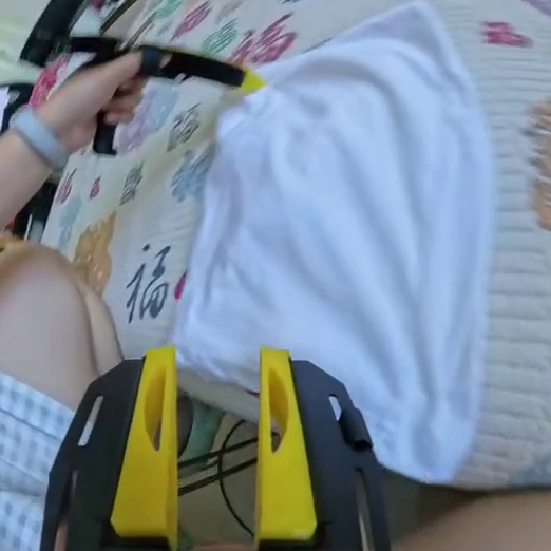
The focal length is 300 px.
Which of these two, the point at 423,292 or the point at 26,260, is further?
the point at 26,260

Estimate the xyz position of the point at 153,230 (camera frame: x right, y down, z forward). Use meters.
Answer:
(-0.167, -0.069, 0.399)

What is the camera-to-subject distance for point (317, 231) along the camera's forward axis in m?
0.221

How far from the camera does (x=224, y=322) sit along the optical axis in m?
0.242

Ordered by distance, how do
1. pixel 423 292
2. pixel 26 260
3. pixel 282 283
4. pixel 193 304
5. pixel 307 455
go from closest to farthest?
pixel 307 455 < pixel 423 292 < pixel 282 283 < pixel 193 304 < pixel 26 260

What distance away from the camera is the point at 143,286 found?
378mm

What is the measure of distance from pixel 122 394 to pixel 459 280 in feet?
0.669

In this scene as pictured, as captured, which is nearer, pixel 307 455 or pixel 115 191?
pixel 307 455

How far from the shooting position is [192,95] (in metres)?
0.441

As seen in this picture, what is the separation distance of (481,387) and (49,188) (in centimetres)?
285.2

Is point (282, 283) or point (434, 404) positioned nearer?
point (434, 404)

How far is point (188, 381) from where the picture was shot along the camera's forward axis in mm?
305

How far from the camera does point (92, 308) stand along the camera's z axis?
1.284 ft

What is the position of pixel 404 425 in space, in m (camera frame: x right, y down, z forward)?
(0.088, 0.090, 0.167)

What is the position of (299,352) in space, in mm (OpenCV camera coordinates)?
(18, 53, 206)

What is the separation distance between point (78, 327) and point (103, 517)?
0.392 m

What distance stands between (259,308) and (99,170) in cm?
60.6

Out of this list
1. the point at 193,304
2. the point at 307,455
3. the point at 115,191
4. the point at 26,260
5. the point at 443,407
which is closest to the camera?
the point at 307,455

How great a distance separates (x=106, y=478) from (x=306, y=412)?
0.060 m

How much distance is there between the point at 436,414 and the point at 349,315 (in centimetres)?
8.6

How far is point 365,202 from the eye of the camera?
21.5 cm

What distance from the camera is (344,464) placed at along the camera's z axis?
0.066m

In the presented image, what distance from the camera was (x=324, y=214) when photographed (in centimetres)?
22.3
